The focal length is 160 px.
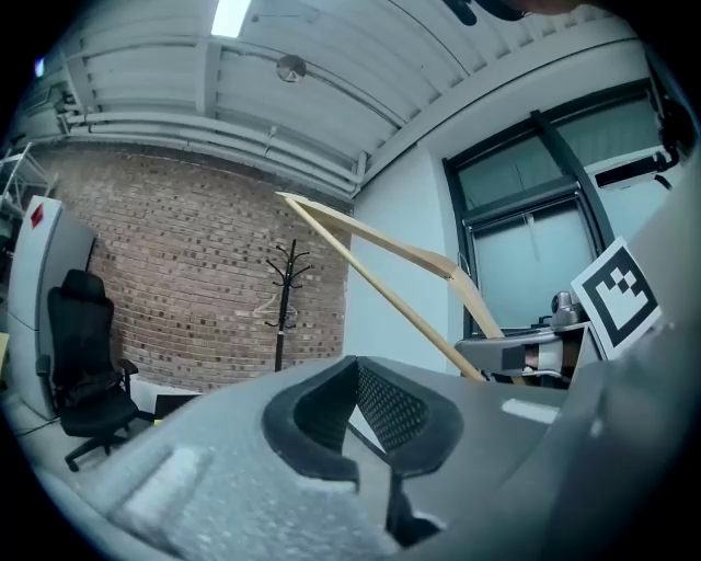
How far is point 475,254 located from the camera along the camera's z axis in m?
1.007

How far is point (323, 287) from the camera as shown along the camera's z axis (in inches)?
64.54

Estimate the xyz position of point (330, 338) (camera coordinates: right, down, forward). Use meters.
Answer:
(-0.217, 0.604, 1.602)

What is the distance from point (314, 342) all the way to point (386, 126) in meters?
2.195

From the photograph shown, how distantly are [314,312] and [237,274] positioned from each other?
2.553 feet

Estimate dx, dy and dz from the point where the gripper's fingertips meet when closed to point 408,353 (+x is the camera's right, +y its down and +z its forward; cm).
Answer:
(36.1, 44.1, 88.9)

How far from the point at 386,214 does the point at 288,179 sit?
111.3cm

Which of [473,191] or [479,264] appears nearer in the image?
[479,264]

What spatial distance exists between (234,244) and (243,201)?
0.437m

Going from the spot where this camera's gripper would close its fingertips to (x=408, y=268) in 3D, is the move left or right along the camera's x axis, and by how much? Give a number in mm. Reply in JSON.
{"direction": "right", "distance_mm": 389}

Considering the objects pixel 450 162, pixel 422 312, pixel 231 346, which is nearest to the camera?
pixel 422 312

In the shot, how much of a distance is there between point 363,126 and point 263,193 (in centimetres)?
116.7

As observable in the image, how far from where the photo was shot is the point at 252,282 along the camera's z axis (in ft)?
4.191

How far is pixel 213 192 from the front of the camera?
1130 millimetres

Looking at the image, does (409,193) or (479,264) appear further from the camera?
(409,193)

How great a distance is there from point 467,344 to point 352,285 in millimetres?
1595

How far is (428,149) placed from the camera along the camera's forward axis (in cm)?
112.2

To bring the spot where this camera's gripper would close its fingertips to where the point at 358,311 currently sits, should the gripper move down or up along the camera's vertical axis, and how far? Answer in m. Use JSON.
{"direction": "down", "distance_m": 0.265}

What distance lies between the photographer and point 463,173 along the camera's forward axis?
1.217 meters

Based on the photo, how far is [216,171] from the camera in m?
1.146

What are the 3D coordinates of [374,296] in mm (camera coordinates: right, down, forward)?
(191, 156, 1399)

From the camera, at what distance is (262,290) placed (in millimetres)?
1313

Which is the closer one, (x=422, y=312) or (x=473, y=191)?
(x=422, y=312)

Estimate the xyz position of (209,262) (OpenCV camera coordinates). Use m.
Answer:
(-1.151, -0.129, 1.096)

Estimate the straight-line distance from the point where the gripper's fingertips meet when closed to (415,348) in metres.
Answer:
1.017

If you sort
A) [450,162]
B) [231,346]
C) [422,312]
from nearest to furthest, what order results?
[422,312]
[231,346]
[450,162]

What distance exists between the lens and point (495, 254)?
3.034ft
